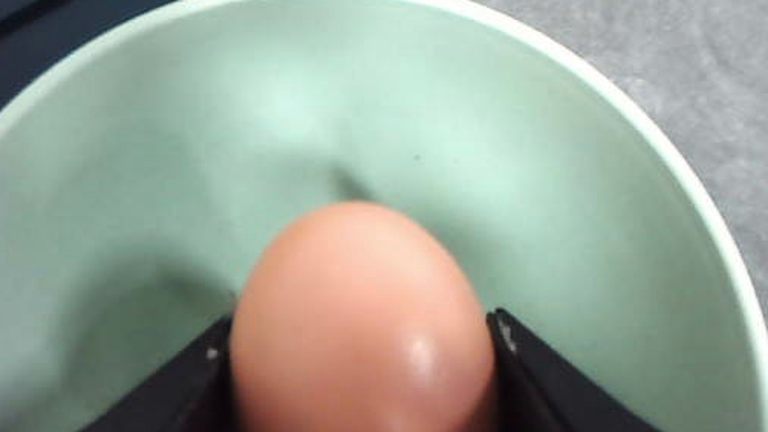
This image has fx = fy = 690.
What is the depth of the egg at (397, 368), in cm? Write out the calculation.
True size ≈ 3.9 cm
Edge pixels: (231, 368), (493, 368)
Apparent size = 493 - 231 = 262 px
Distance from the camera = focal length * true size / apparent size = 690 * 3.9 / 262 = 10.3 cm
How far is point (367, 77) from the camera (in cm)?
13.9
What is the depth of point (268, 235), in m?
0.163
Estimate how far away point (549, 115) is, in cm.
13.0
